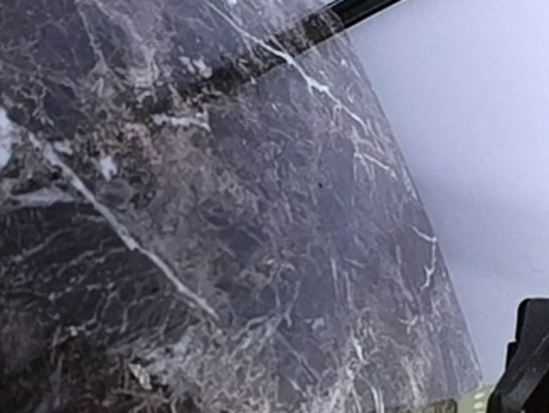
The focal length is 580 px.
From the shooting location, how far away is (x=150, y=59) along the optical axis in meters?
0.22

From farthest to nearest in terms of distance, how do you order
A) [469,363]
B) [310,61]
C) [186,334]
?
[469,363] → [310,61] → [186,334]

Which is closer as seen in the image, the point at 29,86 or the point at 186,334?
the point at 29,86

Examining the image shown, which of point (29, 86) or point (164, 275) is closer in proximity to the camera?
point (29, 86)

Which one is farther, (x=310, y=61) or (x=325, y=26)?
(x=325, y=26)

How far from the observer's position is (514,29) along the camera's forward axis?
0.69 m

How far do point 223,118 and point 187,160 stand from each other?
5.1 centimetres

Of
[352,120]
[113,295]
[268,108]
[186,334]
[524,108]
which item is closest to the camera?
[113,295]

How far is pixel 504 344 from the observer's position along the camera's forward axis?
707 mm

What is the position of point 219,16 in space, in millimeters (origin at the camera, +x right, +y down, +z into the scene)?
(-29, -108, 315)

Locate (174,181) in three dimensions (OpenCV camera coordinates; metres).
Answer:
(-0.036, -0.009, 0.203)

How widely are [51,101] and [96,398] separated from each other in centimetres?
8.6

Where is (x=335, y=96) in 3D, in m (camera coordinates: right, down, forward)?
(0.053, -0.092, 0.485)

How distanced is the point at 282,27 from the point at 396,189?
20.6cm

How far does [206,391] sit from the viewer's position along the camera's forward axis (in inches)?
6.74

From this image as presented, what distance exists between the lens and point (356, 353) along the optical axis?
296 mm

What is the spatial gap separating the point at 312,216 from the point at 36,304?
0.669ft

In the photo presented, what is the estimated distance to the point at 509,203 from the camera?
705mm

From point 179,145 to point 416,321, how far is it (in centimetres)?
28.9

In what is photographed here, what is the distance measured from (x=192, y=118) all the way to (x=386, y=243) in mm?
243

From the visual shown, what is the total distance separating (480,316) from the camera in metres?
0.72

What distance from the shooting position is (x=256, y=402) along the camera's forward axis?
194 mm

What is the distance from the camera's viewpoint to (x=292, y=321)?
0.800 feet
